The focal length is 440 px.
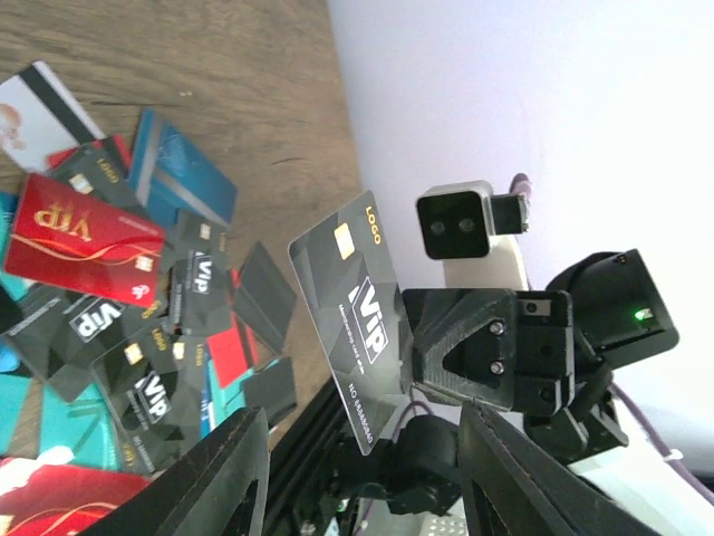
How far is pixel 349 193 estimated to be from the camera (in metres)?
0.61

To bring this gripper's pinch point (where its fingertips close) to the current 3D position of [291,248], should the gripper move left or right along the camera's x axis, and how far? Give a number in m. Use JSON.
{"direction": "left", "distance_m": 0.021}

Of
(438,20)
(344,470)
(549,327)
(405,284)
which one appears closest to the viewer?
(549,327)

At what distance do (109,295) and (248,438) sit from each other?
210mm

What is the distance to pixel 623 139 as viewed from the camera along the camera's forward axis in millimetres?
576

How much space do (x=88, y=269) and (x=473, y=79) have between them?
1.826 feet

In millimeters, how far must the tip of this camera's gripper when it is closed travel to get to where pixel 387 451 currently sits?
399

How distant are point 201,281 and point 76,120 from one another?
0.426 feet

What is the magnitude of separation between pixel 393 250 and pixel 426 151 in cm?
16.7

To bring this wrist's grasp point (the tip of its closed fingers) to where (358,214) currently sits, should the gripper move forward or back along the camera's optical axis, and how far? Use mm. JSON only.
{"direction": "forward", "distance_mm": 64}

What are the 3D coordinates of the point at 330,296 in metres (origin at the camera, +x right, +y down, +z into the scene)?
(-0.010, 0.008, 0.144)

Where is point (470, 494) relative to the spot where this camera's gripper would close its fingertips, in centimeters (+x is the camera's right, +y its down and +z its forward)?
(2.2, 1.1, -0.5)

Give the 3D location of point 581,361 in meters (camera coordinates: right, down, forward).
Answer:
(0.156, 0.063, 0.308)

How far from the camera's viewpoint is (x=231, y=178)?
0.38 metres

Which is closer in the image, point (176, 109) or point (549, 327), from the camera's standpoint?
point (549, 327)

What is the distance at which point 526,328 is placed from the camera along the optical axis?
0.25 meters

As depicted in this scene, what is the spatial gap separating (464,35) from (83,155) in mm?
537

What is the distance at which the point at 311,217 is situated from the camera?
503 millimetres

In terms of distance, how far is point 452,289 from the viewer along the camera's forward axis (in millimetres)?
251

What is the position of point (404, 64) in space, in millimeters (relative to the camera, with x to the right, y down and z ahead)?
(63, -305, 640)

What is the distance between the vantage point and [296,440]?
436mm

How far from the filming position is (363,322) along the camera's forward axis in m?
0.16

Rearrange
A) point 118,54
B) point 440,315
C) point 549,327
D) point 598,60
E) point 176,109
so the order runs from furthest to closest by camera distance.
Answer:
point 598,60 → point 176,109 → point 118,54 → point 549,327 → point 440,315

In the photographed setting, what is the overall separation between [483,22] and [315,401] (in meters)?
0.54

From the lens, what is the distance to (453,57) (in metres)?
0.62

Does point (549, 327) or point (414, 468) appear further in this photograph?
point (414, 468)

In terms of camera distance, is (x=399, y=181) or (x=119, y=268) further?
(x=399, y=181)
